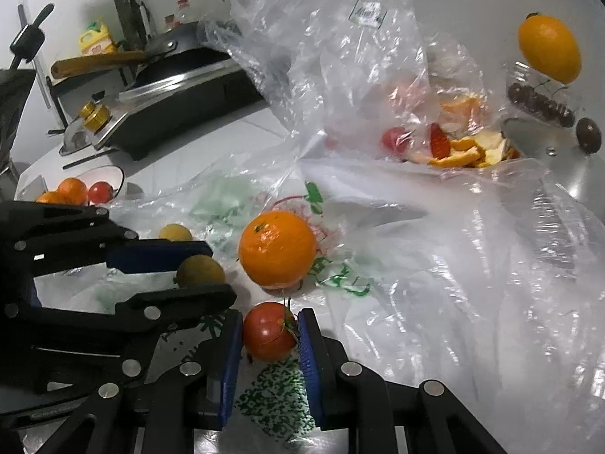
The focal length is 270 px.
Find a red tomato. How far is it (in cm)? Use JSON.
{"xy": [269, 330], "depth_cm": 11.1}
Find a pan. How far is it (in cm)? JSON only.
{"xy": [172, 62], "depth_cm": 40.1}
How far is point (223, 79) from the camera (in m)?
0.34
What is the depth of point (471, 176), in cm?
7.9
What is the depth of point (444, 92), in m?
0.22
